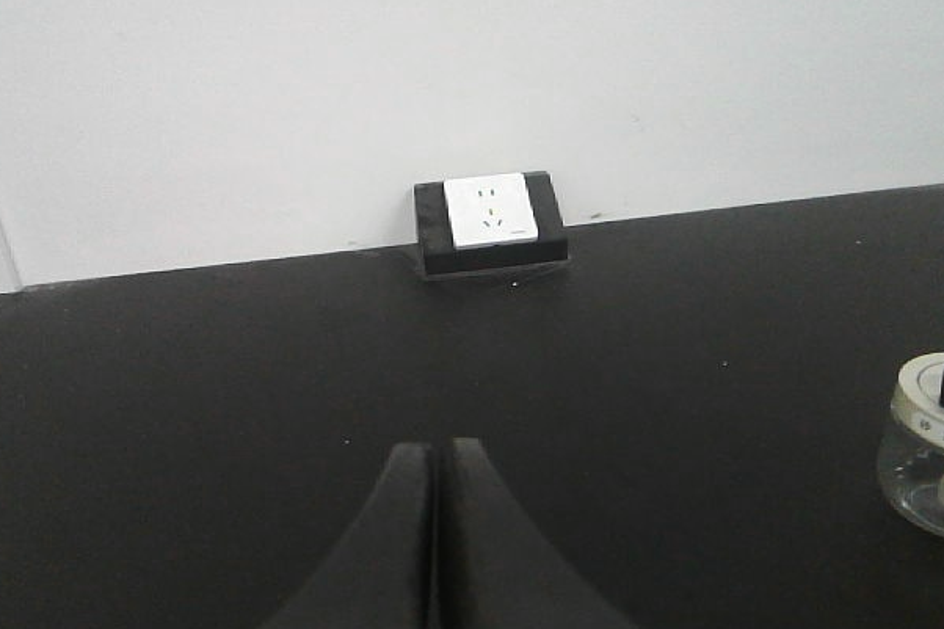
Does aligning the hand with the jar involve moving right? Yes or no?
Yes
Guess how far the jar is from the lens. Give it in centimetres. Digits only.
40.5
